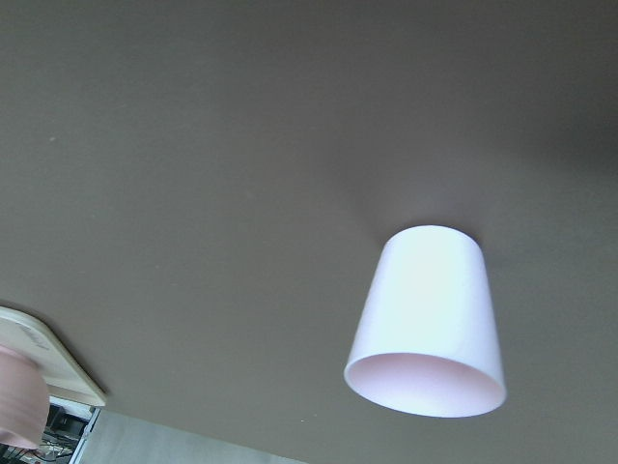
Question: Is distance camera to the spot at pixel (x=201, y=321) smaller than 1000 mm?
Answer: Yes.

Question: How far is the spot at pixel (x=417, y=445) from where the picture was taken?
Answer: 602 mm.

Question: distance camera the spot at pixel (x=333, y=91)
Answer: 179 mm.

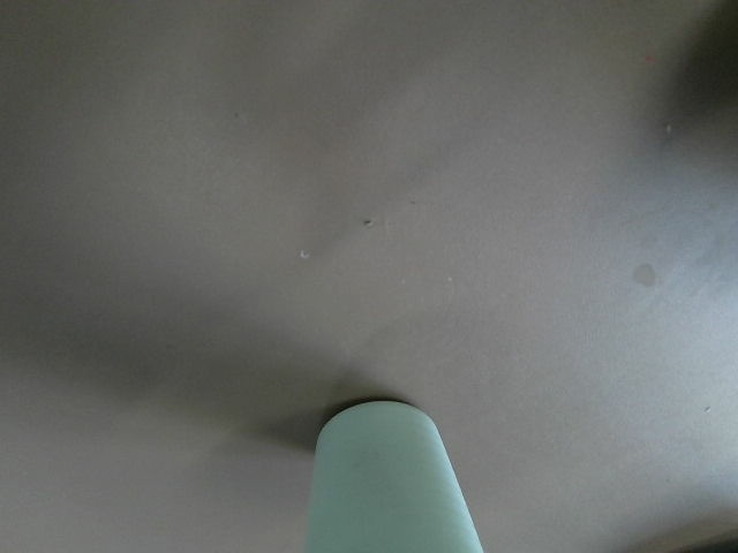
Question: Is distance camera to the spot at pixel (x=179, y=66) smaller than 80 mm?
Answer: No.

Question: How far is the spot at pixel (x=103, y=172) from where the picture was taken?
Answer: 165 mm.

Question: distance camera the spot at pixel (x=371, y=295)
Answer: 205 mm.

